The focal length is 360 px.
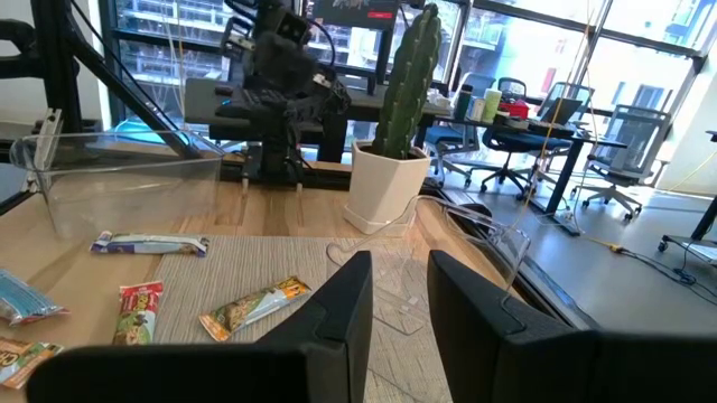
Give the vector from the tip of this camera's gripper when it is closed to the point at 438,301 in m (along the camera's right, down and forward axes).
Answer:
(0.008, 0.006, -0.020)

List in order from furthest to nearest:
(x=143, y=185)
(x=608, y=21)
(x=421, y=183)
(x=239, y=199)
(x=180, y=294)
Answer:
(x=608, y=21) > (x=239, y=199) > (x=421, y=183) > (x=143, y=185) > (x=180, y=294)

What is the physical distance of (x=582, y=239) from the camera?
9.591 feet

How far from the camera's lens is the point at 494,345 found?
0.197 feet

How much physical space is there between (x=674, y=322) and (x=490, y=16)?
278.1 cm

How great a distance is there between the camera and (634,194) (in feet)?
12.409

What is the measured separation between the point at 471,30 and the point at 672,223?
271.0cm

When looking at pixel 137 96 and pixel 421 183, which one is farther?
pixel 137 96

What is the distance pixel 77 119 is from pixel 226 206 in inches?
11.34

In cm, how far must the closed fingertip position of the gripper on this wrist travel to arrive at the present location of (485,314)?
4.5

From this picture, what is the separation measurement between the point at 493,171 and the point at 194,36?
2.975 meters

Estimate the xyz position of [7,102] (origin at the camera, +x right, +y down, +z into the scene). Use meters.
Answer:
(-2.664, -0.747, 2.695)

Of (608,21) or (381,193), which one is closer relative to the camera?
(381,193)

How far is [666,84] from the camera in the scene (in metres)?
3.591

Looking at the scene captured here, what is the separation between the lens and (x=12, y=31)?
1.872ft

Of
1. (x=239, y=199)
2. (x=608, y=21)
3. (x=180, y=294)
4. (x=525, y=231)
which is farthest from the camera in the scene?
(x=608, y=21)

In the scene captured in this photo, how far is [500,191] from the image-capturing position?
12.172ft

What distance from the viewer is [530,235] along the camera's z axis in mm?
2853

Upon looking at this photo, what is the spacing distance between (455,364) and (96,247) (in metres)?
0.524

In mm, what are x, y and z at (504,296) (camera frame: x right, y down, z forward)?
(28, 19, 73)

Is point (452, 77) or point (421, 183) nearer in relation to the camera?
point (421, 183)

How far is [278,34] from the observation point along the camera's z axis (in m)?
0.566

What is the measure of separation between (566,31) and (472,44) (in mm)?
889

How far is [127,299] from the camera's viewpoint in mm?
385

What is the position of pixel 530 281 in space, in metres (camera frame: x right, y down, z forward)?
(0.248, 0.118, 0.542)

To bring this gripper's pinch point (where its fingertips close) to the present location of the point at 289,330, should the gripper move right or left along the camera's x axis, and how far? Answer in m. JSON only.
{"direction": "left", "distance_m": 0.023}

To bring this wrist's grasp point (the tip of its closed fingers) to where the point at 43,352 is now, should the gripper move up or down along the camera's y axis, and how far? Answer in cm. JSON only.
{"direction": "down", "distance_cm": 11.1}
